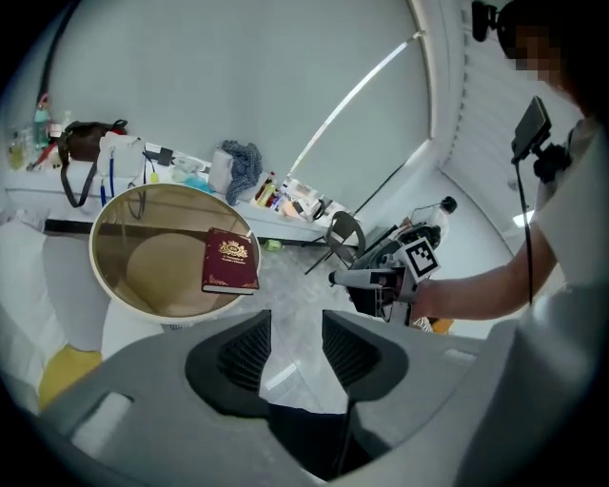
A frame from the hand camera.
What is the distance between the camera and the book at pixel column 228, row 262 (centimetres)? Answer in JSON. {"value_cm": 40.8}
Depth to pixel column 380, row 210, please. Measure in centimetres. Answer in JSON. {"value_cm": 228.7}
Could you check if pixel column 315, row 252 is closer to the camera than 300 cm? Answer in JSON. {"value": true}
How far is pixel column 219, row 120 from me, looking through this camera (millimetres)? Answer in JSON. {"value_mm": 578}
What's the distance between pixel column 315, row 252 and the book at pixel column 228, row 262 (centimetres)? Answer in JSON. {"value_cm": 158.7}
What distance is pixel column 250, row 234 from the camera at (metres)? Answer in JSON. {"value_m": 0.654}
